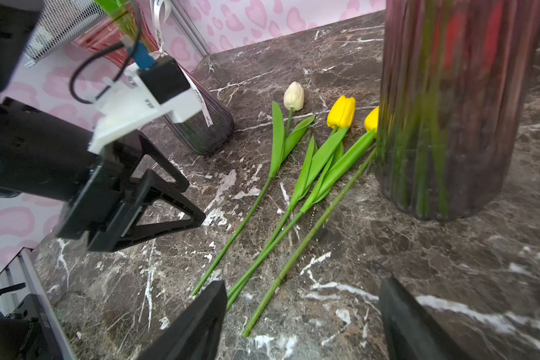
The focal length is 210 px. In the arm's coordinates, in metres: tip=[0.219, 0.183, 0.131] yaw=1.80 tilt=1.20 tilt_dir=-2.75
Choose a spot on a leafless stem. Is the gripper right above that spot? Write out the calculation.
Leafless stem: at (309, 234)
Spot straight below the gripper: (355, 327)
Gap right in the image ~ -0.033 m
Gap up in the image ~ 0.078 m
Image right, in the arm's axes = (cos(yaw), sin(yaw)) = (cos(1.80), sin(1.80)) = (-0.227, 0.974)
Image up, in the arm's axes = (-sin(yaw), cos(yaw)) = (-0.974, -0.227)
Move = gap right * image right + gap up * image up = -0.033 * (-0.227, 0.974) + 0.078 * (-0.974, -0.227) = (-0.068, -0.050) m
Target = tip + move = (0.219, 0.183) + (-0.068, -0.050) = (0.151, 0.133) m
Length of the move = sqrt((-0.068)**2 + (-0.050)**2) = 0.084 m
Lined up (within 0.02 m)? 0.084 >= 0.02, so no
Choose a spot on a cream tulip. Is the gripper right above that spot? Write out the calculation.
Cream tulip: at (294, 96)
Spot straight below the gripper: (355, 327)
Gap right in the image ~ -0.044 m
Gap up in the image ~ 0.296 m
Image right, in the arm's axes = (cos(yaw), sin(yaw)) = (cos(1.80), sin(1.80)) = (-0.227, 0.974)
Image up, in the arm's axes = (-sin(yaw), cos(yaw)) = (-0.974, -0.227)
Move = gap right * image right + gap up * image up = -0.044 * (-0.227, 0.974) + 0.296 * (-0.974, -0.227) = (-0.278, -0.110) m
Target = tip + move = (0.219, 0.183) + (-0.278, -0.110) = (-0.059, 0.073) m
Length of the move = sqrt((-0.278)**2 + (-0.110)**2) = 0.299 m
Lined up (within 0.02 m)? 0.299 >= 0.02, so no
